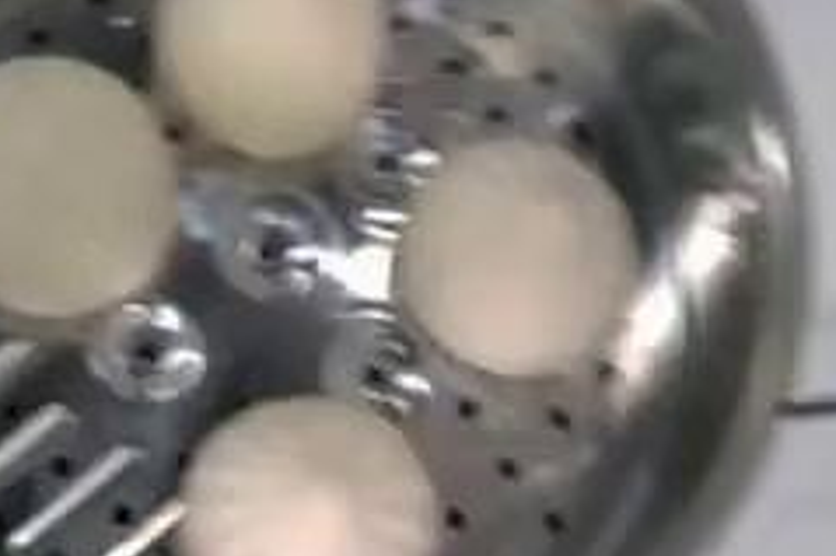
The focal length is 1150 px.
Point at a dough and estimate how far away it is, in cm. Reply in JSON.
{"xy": [271, 5], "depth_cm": 34.3}
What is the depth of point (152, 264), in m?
0.350
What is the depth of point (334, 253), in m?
0.370
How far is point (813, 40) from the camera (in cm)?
61.5
